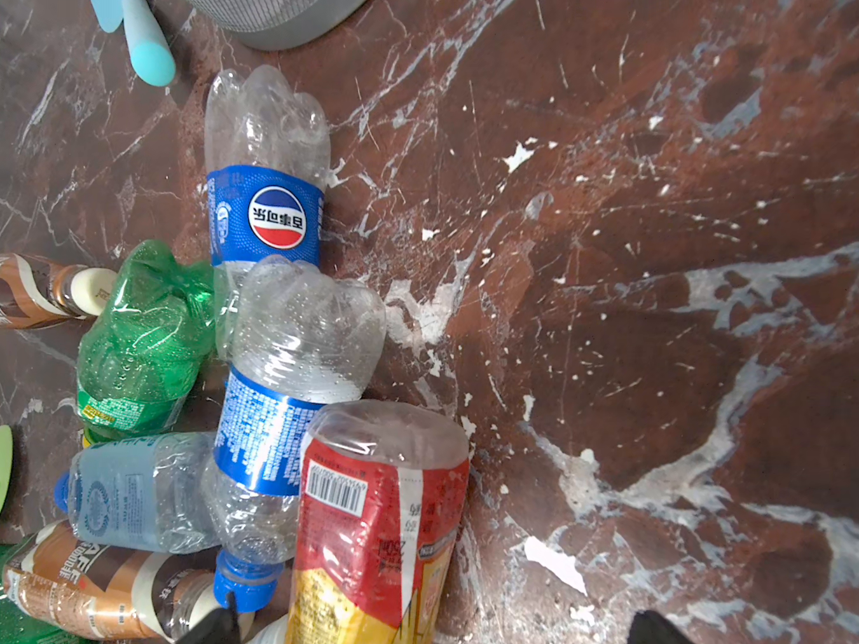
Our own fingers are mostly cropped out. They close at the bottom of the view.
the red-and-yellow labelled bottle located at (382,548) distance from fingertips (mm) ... 54
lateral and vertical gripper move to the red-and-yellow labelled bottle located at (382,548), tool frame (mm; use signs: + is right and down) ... -14, 25
